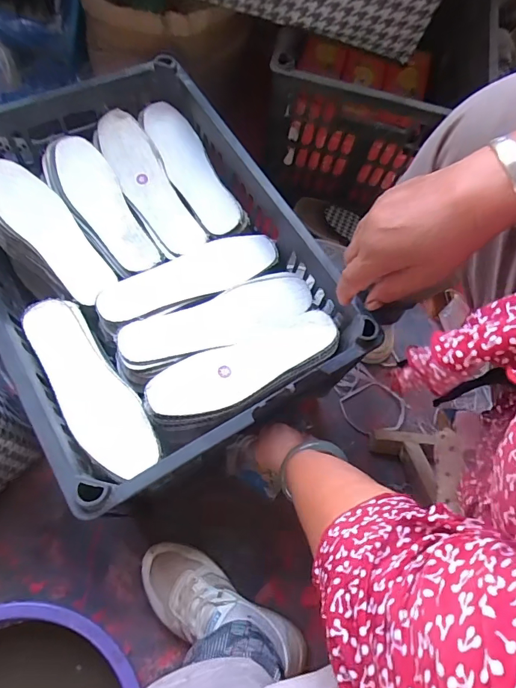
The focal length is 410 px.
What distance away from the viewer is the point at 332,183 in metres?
0.799

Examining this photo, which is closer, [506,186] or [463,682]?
[463,682]

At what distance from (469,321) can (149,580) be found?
0.509m

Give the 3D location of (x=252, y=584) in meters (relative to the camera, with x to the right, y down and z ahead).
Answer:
(-0.008, 0.341, 0.587)

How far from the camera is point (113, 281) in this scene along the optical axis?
0.506 meters

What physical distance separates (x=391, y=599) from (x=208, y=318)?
351 millimetres

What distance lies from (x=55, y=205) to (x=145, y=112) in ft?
0.623

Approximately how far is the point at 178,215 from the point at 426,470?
1.662ft

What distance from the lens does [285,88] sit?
62.6 cm

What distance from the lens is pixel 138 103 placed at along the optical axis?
24.01 inches

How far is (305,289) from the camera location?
50.7 cm

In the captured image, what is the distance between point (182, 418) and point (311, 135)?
0.541m

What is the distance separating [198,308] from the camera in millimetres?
496

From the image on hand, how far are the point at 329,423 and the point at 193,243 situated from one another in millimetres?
376

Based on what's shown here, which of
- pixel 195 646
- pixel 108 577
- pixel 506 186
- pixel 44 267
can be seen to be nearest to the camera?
pixel 506 186

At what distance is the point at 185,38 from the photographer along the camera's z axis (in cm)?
64.7

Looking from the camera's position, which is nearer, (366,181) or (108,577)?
(108,577)

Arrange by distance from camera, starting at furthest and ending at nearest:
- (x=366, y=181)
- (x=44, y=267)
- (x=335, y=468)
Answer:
(x=366, y=181) > (x=44, y=267) > (x=335, y=468)

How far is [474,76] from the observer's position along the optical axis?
0.977 m

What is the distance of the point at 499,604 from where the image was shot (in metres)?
0.138

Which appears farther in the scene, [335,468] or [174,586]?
[174,586]

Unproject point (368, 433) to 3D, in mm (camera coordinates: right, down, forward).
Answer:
(181, 146, 679)

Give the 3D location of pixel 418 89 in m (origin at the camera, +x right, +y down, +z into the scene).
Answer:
(0.372, -0.591, 0.962)
